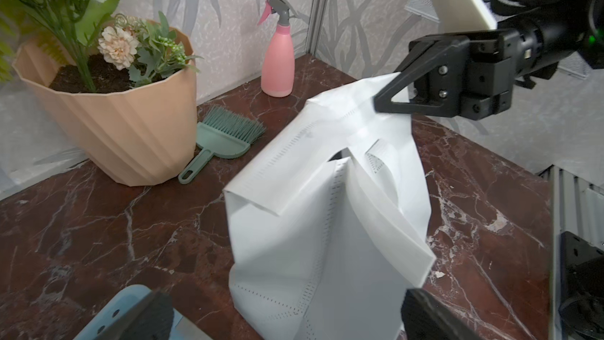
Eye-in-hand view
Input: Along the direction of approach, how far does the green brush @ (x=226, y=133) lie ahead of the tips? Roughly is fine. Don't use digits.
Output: forty-one centimetres
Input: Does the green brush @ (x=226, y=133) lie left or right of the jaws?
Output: left
